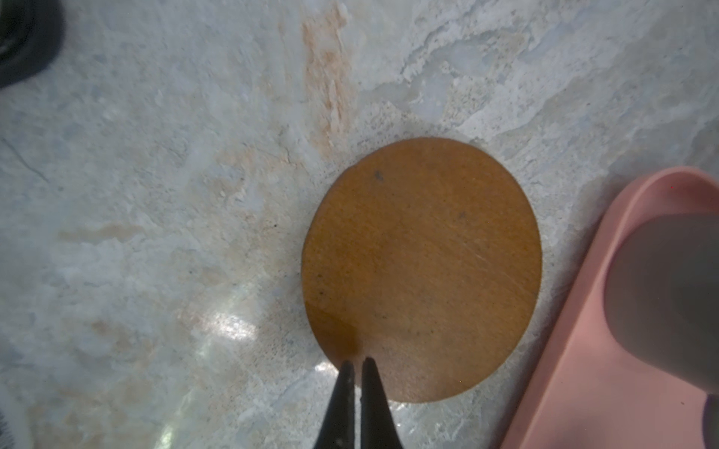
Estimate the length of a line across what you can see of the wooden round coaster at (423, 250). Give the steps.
Actual size ~ 10.6 cm
Edge pixels: (320, 204), (525, 329)
Apparent size = sqrt((525 - 320)**2 + (329 - 204)**2) = 240 px
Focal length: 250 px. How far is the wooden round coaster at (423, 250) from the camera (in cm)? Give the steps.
Distance from the camera = focal length * actual size / apparent size = 250 * 10.6 / 240 = 11.0 cm
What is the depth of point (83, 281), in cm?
9.6
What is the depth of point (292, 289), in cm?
10.9
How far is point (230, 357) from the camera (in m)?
0.107
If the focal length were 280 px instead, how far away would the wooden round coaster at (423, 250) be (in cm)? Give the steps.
Distance from the camera = focal length * actual size / apparent size = 280 * 10.6 / 240 = 12.4 cm
